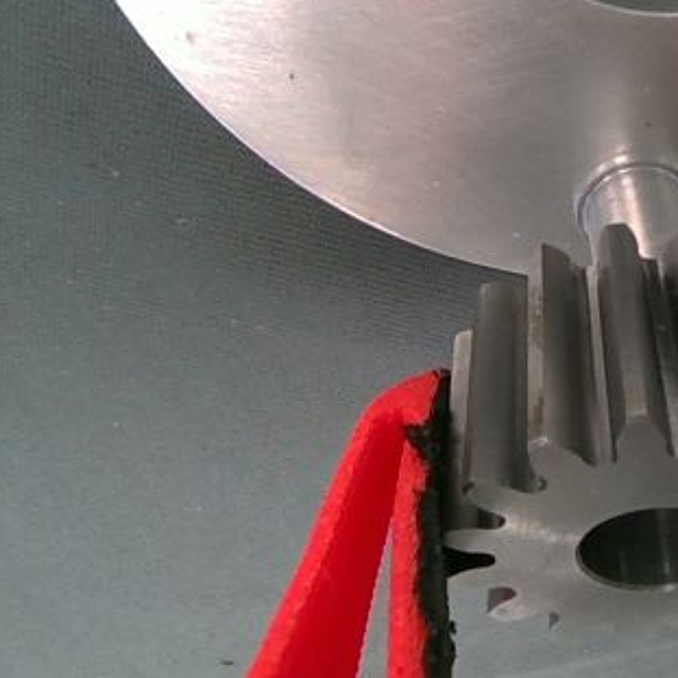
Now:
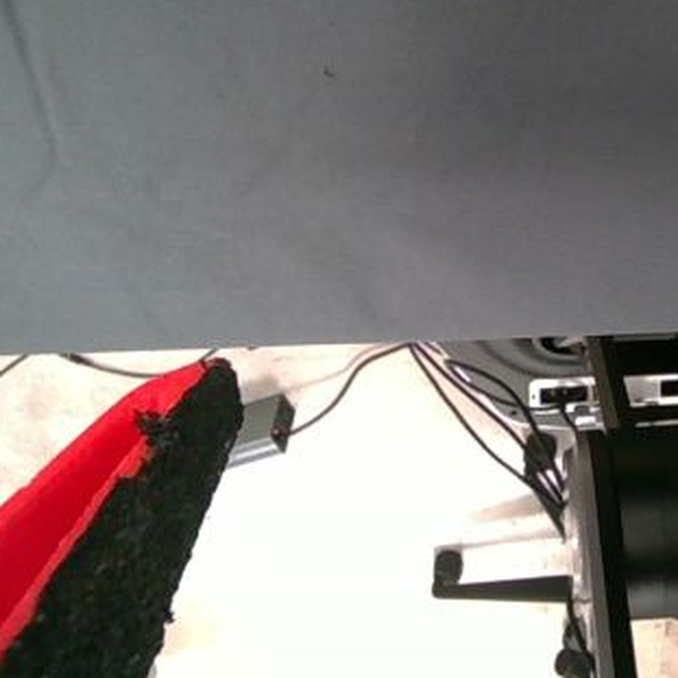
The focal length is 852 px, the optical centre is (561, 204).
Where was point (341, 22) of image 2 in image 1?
[215, 629]
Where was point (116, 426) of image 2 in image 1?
on the gripper
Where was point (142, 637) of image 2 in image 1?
on the gripper
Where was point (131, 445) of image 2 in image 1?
on the gripper
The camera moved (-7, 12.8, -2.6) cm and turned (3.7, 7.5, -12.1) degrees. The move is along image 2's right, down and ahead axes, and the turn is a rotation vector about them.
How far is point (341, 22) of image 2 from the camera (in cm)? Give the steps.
Same point in image 1: (215, 629)
Lens distortion: small
Without the rotation = (215, 629) rotated by (-3.7, -7.5, 12.1) degrees = (-37, 630)
Parallax in y = 630 - 22 = 608 px
Pixels from centre = 630 - 204 = 426 px
Depth = (focal length × move down - pixels from centre × move ahead) / parallax = (852 × 12.8 - 426 × (-2.6)) / 608 = (10905.6 - (-1107.6)) / 608 = 12013.2 / 608 = 19.8 cm
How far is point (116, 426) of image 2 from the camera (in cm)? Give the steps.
Same point in image 1: it moves with the camera, so can't triangulate
Depth by eye ≈ 7.8 cm
